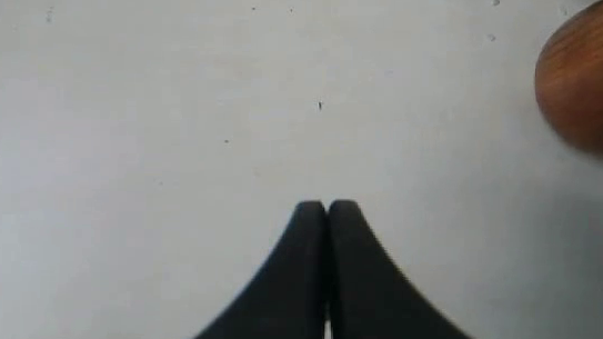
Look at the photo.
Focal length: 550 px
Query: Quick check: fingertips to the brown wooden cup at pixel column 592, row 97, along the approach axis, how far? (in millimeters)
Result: 118
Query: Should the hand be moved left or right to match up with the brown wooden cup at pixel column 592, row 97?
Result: right
